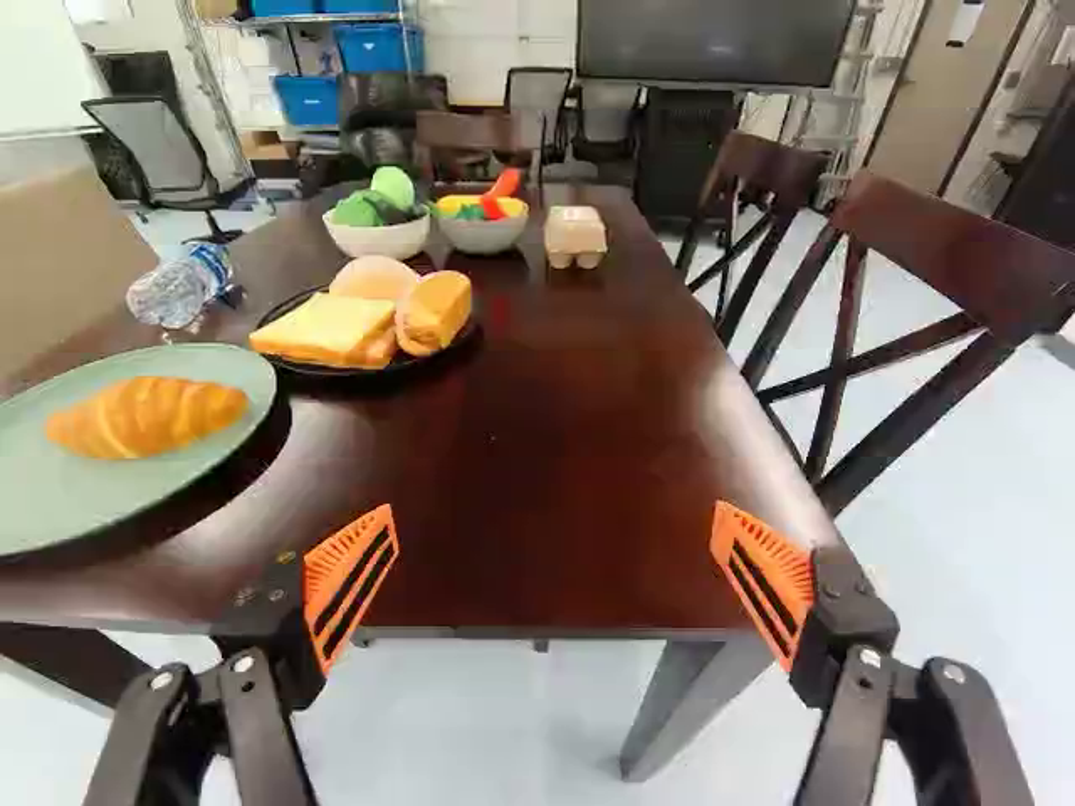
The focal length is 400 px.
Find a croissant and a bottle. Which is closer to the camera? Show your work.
Croissant: pixel (146, 418), depth: about 31.0 cm
Bottle: pixel (182, 286), depth: about 46.6 cm
Comparison: 31.0 < 46.6
Answer: croissant
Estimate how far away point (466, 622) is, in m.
0.234
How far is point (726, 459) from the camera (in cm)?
33.2
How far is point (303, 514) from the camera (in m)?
0.288
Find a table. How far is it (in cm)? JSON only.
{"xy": [555, 455], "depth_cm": 33.4}
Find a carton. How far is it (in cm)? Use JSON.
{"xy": [578, 235], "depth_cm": 62.0}
